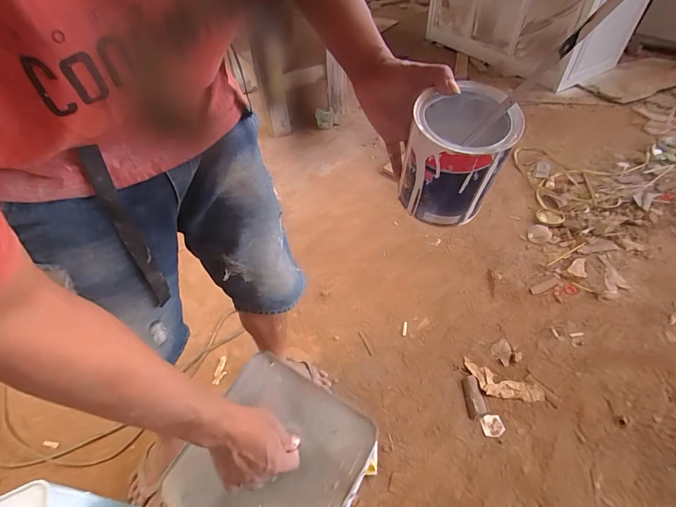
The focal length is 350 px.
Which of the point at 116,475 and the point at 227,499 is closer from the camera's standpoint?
the point at 227,499

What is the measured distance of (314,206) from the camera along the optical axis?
5.373 ft

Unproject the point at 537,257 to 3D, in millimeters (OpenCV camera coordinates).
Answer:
(789, 14, 1359)

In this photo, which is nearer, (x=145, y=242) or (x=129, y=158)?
(x=129, y=158)

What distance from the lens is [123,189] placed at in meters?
0.47

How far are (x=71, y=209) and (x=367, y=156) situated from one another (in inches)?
64.93

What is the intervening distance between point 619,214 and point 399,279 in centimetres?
107.8

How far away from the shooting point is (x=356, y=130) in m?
2.15

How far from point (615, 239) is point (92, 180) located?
1.76 m

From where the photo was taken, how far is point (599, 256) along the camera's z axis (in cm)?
138.0

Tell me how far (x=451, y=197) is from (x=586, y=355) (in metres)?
0.97

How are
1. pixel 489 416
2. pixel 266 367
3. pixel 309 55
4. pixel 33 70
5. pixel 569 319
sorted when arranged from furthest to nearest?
1. pixel 309 55
2. pixel 569 319
3. pixel 489 416
4. pixel 266 367
5. pixel 33 70

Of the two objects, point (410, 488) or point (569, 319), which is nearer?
point (410, 488)

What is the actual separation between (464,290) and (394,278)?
25.1cm

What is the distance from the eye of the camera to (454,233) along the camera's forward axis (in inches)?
56.61

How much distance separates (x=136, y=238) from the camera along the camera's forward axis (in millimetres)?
505

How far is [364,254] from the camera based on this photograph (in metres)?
1.40

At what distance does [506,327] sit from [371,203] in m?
0.81

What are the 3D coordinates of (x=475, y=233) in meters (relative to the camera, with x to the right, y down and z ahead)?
(0.587, -0.084, 1.466)

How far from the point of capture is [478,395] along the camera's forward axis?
971 mm

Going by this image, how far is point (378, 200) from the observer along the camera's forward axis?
5.427 ft

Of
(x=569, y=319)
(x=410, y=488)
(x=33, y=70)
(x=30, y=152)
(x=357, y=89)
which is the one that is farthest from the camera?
(x=569, y=319)

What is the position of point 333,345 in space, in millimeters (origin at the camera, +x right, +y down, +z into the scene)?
(-15, 294, 1102)
